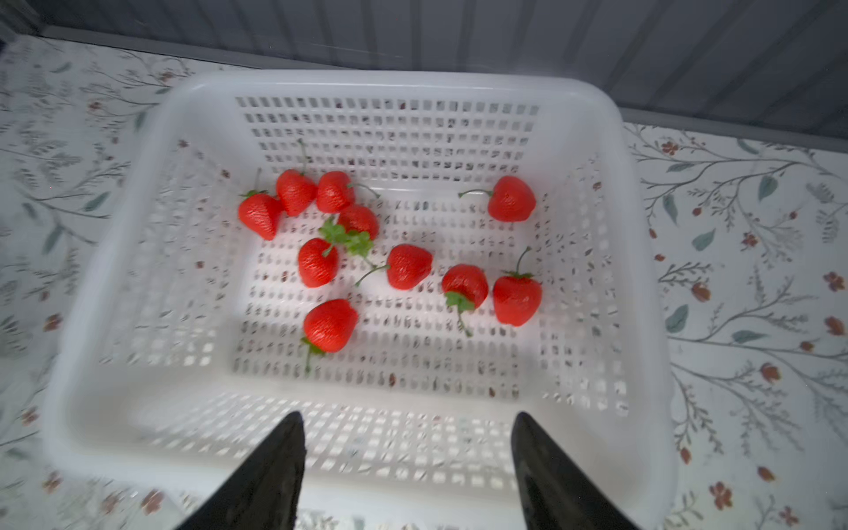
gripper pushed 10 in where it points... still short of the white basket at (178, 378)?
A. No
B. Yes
A.
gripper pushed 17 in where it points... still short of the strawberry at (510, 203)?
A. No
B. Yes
A.
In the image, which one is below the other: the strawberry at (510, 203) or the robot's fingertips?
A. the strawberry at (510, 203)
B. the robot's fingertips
B.
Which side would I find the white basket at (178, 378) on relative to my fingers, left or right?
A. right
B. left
B.
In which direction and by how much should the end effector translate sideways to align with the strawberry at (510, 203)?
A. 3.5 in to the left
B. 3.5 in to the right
B.
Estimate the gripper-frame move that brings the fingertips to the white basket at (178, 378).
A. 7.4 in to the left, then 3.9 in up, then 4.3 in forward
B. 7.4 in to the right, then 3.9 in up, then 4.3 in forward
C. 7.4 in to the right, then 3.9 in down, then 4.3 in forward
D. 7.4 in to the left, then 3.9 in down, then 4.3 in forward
D.
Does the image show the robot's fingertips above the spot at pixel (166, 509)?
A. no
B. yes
B.
